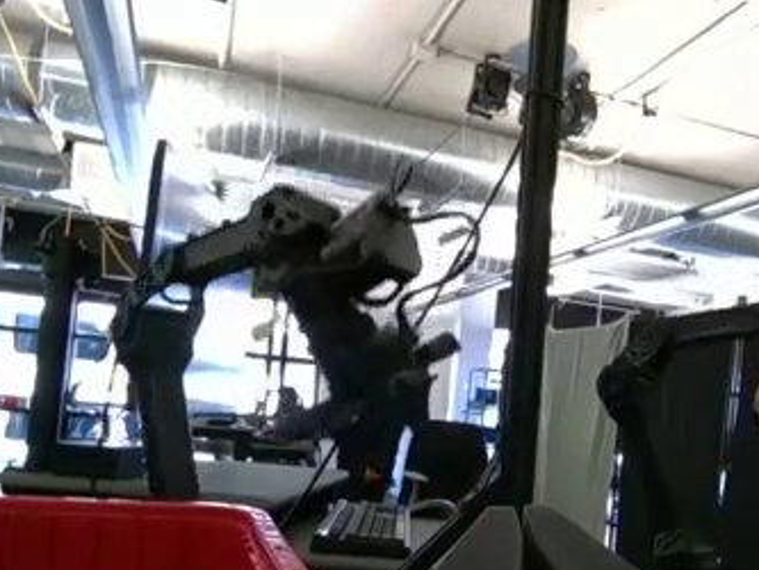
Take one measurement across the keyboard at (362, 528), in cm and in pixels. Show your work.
Real span ≈ 14.9 cm
Endpoints: (321, 526), (410, 532)
Apparent span = √((410 − 321)² + (532 − 526)²) = 89 px
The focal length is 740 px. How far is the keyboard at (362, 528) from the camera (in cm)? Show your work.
Distance from the camera = focal length × real span / apparent span = 740 × 14.9 / 89 = 123.9 cm
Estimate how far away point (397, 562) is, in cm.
114.2
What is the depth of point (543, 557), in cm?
8.7
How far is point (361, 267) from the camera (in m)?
0.59
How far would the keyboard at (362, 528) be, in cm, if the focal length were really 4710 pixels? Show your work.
Distance from the camera = focal length × real span / apparent span = 4710 × 14.9 / 89 = 788.5 cm
